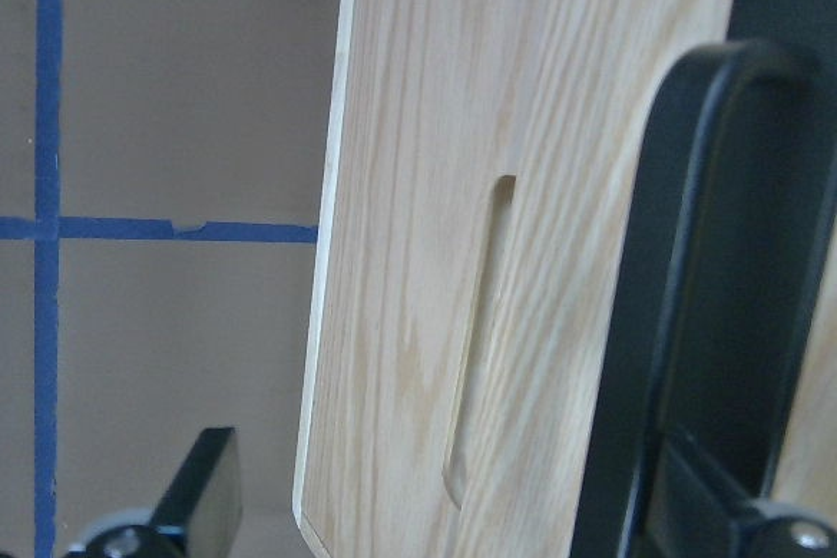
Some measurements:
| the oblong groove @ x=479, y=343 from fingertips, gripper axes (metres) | 0.02 right / 0.00 up / 0.08 forward |
